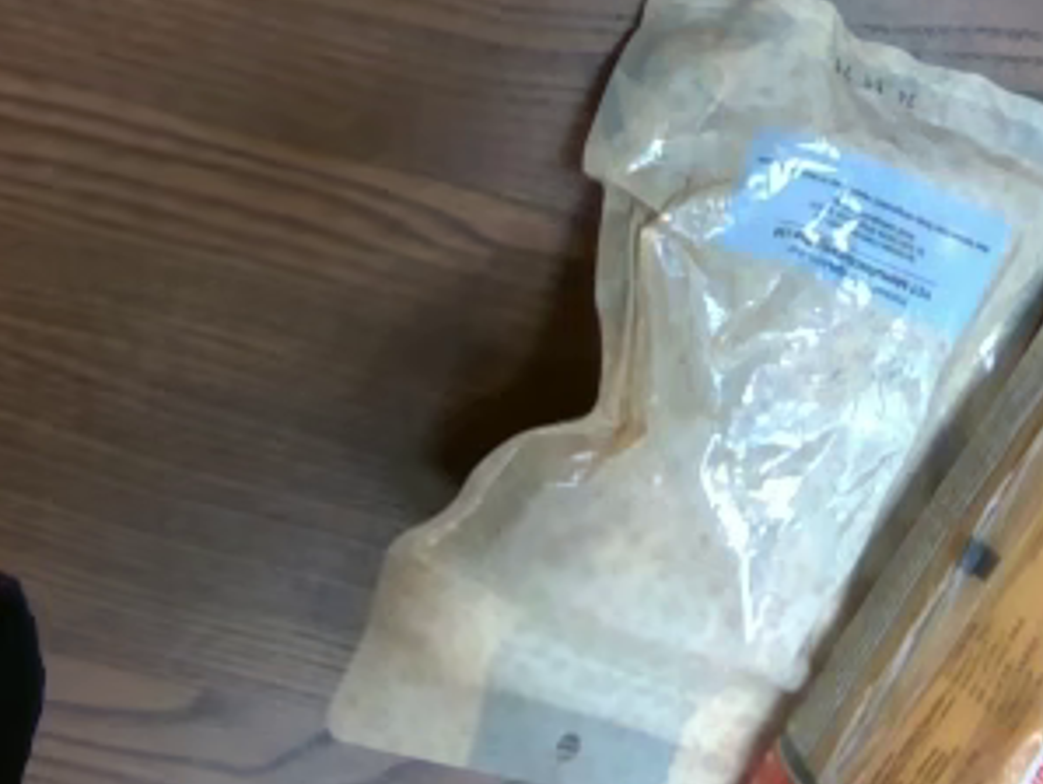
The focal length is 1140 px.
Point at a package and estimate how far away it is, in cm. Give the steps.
Location: (859, 197)
Edge pixels: (560, 783), (901, 53)
Size in the image = sqrt((901 - 560)^2 + (783 - 53)^2) = 806 px
Physical size: about 21.8 cm
Depth = focal length * physical size / size in the image = 1140 * 21.8 / 806 = 30.8 cm
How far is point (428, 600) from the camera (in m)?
0.275
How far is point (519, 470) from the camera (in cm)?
27.4
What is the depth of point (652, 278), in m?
0.282
